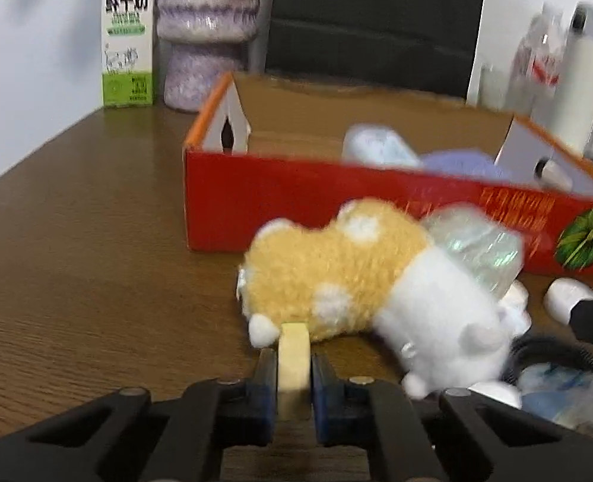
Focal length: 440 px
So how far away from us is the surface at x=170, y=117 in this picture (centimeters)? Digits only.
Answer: 53.0
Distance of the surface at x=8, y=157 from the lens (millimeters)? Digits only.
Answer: 730
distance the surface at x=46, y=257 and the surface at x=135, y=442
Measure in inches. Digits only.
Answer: 9.2
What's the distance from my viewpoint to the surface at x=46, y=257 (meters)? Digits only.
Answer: 0.265
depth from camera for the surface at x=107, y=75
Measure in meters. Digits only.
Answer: 0.541
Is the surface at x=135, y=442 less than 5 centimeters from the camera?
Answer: No.
